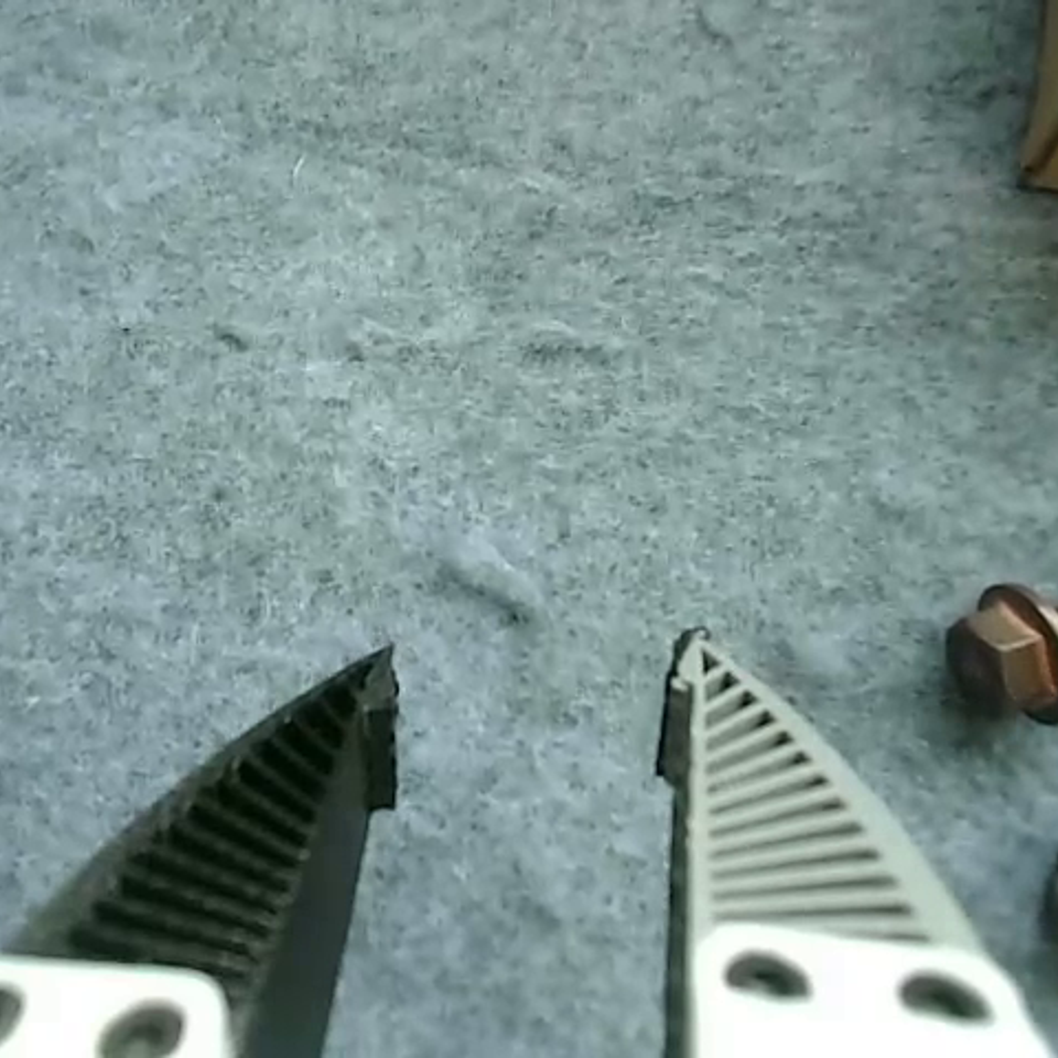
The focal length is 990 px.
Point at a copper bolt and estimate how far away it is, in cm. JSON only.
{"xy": [1028, 651], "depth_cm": 13.5}
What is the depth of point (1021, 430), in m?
0.160
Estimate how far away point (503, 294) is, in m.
0.182
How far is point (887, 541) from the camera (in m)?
0.158
